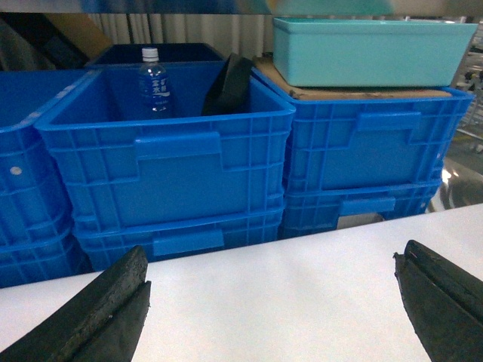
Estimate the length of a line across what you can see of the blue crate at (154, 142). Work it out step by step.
Real size ≈ 29.6 cm
Endpoints: (54, 157), (290, 124)
Size in the image = √((290 − 54)² + (157 − 124)²) = 238 px
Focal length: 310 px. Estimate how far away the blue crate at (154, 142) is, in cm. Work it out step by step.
Depth = focal length × real size ÷ size in the image = 310 × 29.6 ÷ 238 = 38.6 cm
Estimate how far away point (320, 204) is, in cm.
54.0
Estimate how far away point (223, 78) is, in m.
0.641
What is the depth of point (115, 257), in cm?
45.1
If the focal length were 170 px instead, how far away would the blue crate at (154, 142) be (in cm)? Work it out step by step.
Depth = focal length × real size ÷ size in the image = 170 × 29.6 ÷ 238 = 21.1 cm
